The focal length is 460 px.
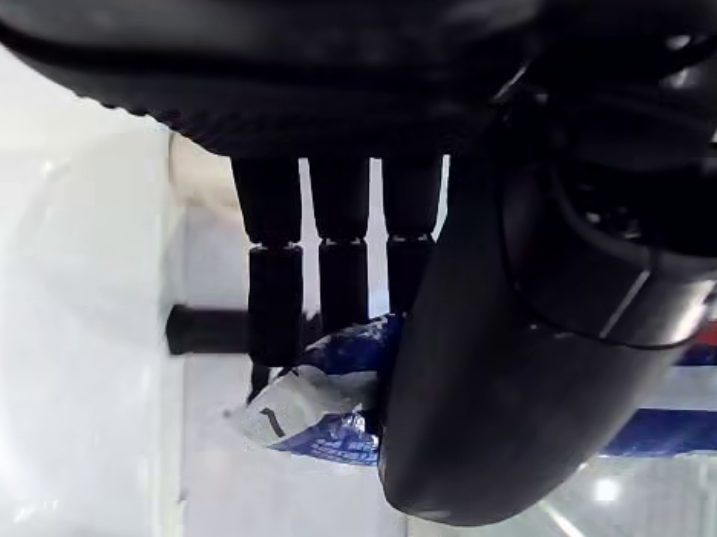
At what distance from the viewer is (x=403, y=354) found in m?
0.07

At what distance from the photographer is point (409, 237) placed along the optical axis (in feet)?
0.43

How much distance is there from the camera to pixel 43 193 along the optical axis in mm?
454

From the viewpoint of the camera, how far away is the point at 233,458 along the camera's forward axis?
23.60 inches

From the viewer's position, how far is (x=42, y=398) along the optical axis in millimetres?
456

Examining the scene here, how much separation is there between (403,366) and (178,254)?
54.7 cm

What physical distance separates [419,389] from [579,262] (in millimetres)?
34

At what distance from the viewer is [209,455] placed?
1.951 ft

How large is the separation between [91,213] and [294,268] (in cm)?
40.1

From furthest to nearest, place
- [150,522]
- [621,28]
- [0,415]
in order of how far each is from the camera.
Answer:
[150,522] > [0,415] > [621,28]

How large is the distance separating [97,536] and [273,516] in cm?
20.7

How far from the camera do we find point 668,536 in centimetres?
68.6

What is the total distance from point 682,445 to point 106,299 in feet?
1.62

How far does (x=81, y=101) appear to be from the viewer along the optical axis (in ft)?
1.30

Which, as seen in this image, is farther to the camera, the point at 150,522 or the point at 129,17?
the point at 150,522

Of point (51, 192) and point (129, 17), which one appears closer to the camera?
point (129, 17)

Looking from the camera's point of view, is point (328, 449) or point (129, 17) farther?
point (328, 449)

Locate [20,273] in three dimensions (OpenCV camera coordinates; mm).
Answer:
(-296, 6, 450)

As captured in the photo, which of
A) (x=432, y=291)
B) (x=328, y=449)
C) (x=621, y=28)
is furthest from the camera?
(x=328, y=449)

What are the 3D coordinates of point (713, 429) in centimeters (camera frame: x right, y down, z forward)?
(6.8, 3.1, 8.1)

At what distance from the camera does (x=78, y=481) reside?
0.47 meters

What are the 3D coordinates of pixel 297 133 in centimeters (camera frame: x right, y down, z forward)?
(-0.9, -2.0, 7.3)

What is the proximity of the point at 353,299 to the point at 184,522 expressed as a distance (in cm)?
58.1
